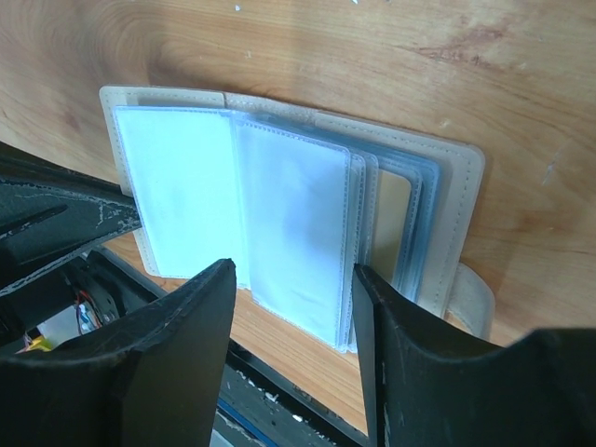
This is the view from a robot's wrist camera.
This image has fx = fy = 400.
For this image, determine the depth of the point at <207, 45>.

Roughly 6.4 inches.

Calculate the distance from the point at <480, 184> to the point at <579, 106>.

Roughly 1.3 inches.

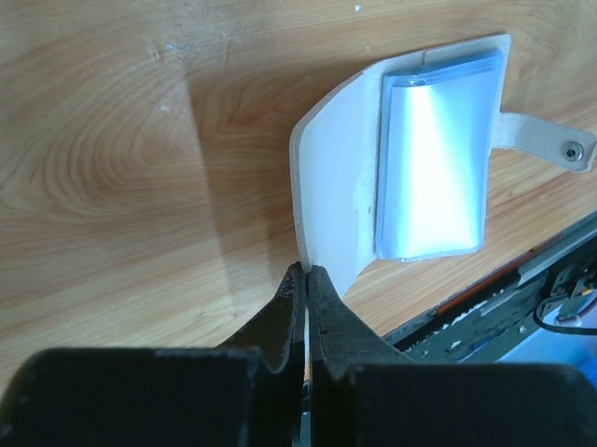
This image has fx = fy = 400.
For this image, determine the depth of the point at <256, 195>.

Roughly 6.5 inches.

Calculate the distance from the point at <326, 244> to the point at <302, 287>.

Roughly 1.4 inches.

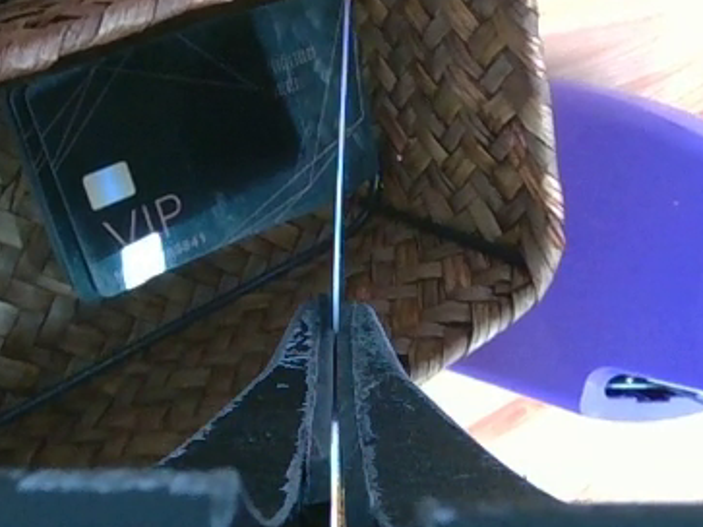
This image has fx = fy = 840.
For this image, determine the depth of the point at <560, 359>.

Roughly 10.1 inches.

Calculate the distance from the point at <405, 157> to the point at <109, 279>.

Roughly 3.6 inches.

